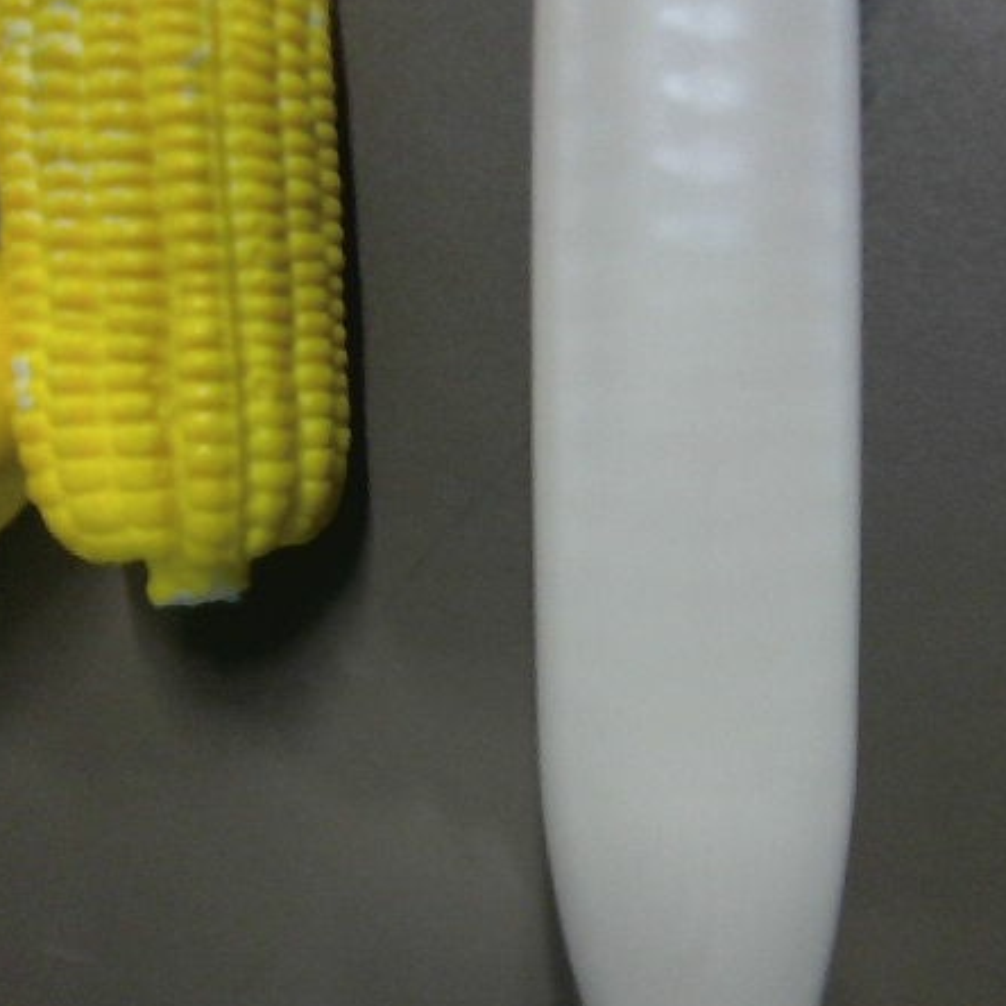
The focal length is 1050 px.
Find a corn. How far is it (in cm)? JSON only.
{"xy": [166, 148], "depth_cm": 15.4}
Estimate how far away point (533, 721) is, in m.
0.20
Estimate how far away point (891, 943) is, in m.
0.19
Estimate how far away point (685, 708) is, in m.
0.12
